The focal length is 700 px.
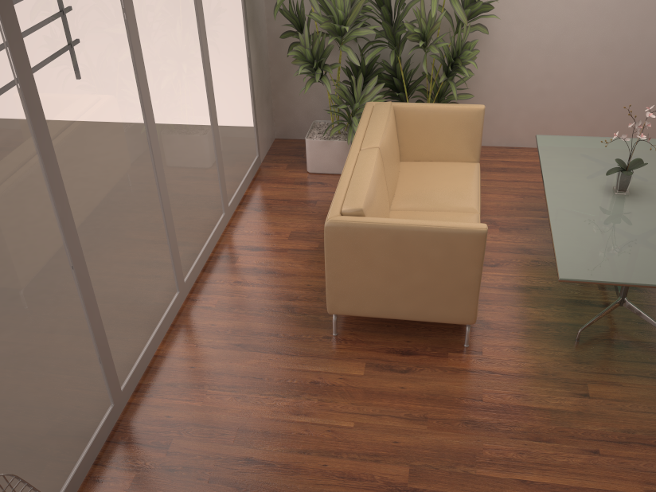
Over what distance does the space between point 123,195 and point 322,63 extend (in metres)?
2.57

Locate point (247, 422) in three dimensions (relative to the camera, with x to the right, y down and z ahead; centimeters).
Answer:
(-42, 93, 364)

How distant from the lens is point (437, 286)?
12.8 ft

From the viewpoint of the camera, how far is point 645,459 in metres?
3.36

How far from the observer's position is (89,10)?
10.5 feet

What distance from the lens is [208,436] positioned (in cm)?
356

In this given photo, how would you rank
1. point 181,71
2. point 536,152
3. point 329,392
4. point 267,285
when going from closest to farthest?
point 329,392, point 181,71, point 267,285, point 536,152

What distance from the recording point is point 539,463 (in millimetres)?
3354

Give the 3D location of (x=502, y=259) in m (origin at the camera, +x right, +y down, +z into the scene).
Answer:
(1.20, 0.09, 4.88)

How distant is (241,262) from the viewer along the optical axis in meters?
4.95

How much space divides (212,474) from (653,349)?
8.43 ft

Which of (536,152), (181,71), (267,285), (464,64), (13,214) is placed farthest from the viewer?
(536,152)

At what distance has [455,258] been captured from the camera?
3790 millimetres

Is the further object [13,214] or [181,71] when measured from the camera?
[181,71]

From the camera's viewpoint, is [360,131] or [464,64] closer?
[360,131]

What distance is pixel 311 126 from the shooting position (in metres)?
6.21

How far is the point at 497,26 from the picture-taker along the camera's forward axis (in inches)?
233

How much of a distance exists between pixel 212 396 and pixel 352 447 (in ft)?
2.79

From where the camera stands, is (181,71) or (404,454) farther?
(181,71)

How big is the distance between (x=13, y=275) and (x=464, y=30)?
3860 millimetres

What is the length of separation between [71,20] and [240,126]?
2.58m

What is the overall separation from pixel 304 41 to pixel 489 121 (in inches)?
73.9

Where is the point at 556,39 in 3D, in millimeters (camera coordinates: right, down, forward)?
(1851, -1669, 5885)
